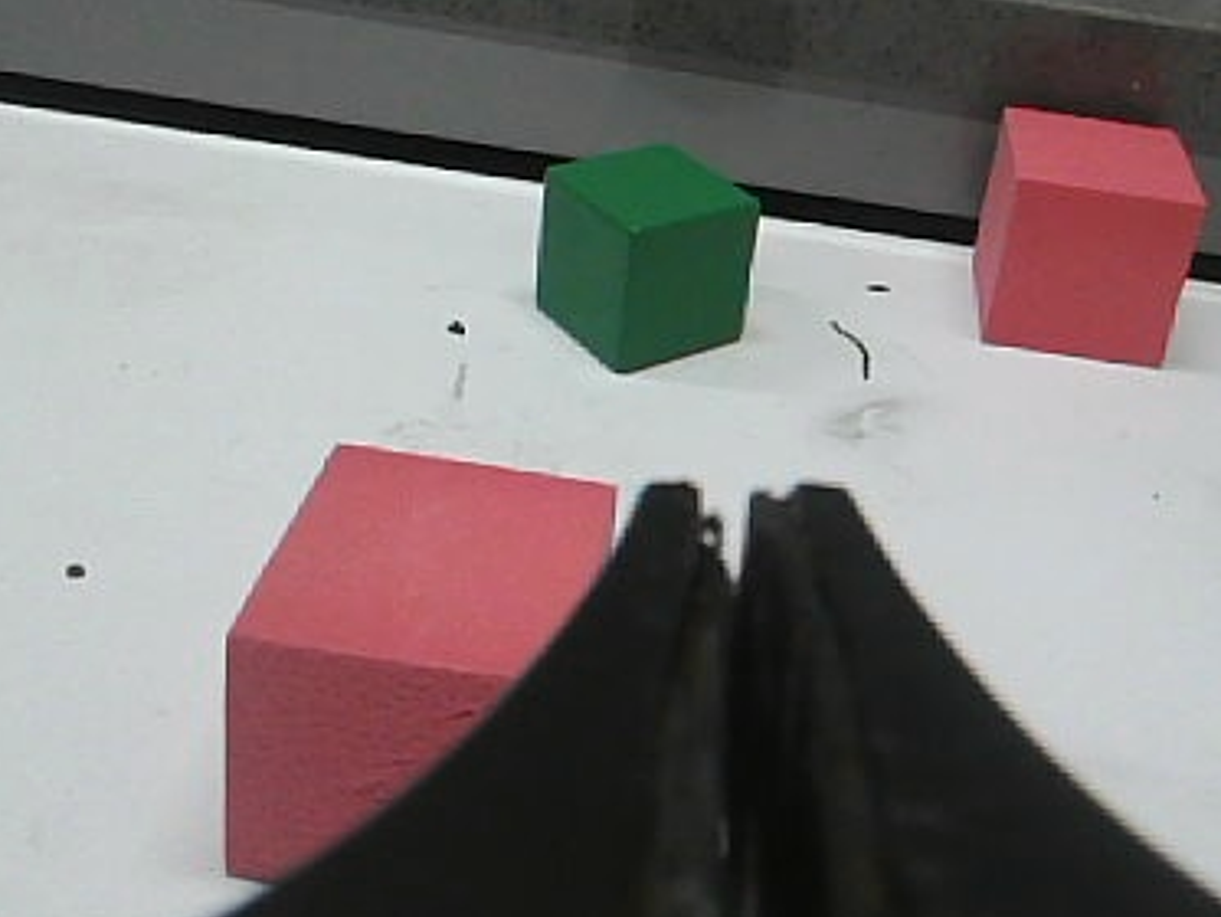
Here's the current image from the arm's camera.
<question>Quick one: the pink cube located at (410, 650) or the green cube located at (646, 257), which is farther out from the camera?</question>
<answer>the green cube</answer>
<question>In three-dimensional space, how far apart are the green cube located at (646, 257) and the pink cube located at (410, 650)? Give it in m.</question>
<answer>0.200 m</answer>
<question>Estimate the green cube located at (646, 257)'s real width, not how big it looks in the image. Give it in m.</question>
<answer>0.065 m</answer>
